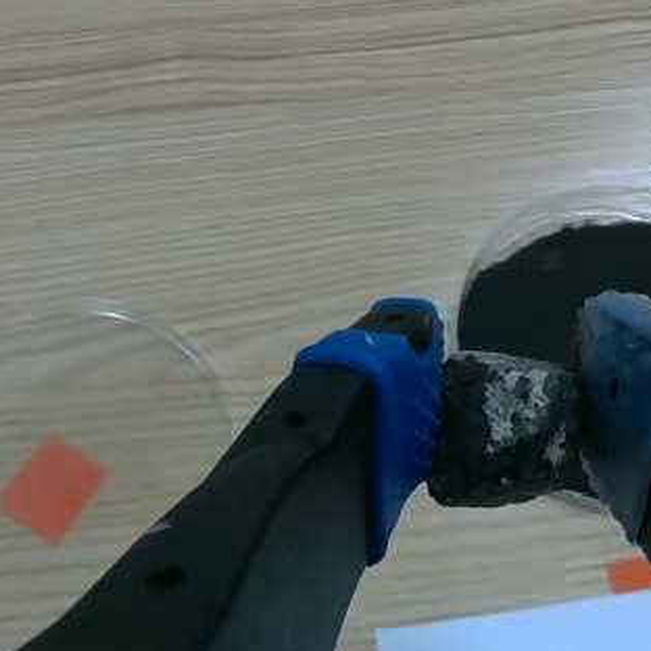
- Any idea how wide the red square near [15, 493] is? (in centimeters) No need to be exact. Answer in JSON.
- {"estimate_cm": 2}
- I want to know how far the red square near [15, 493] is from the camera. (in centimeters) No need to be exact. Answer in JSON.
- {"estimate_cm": 20}
